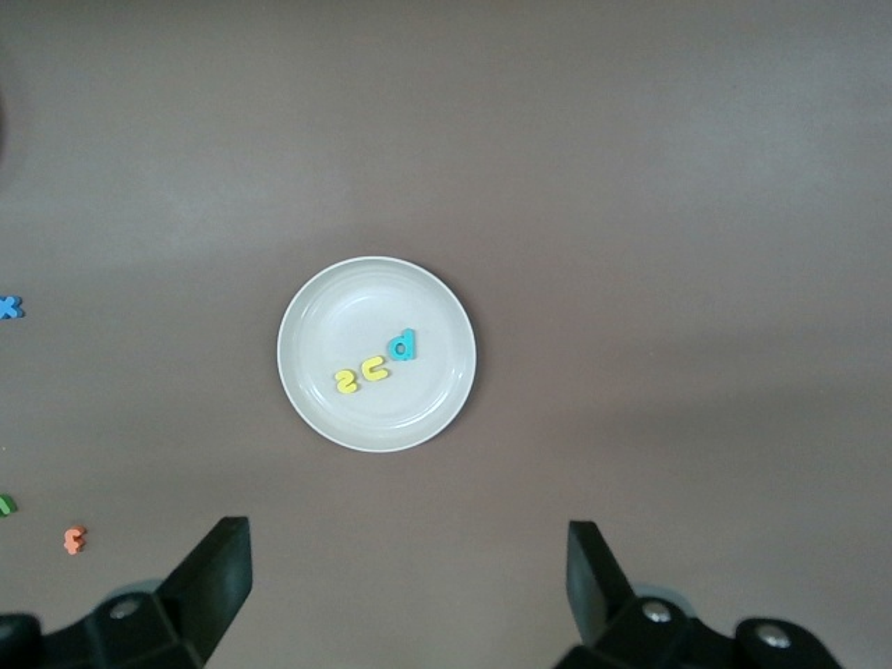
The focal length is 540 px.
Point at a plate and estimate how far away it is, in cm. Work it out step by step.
Pixel: (377, 335)
Endpoints: (278, 354), (475, 354)
Span in pixels = 475 - 278 = 197 px
Actual span ~ 19.9 cm
Depth = focal length * actual span / span in pixels = 540 * 19.9 / 197 = 54.5 cm
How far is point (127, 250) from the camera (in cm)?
55.5
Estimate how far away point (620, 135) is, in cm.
51.7
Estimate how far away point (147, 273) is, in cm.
55.8
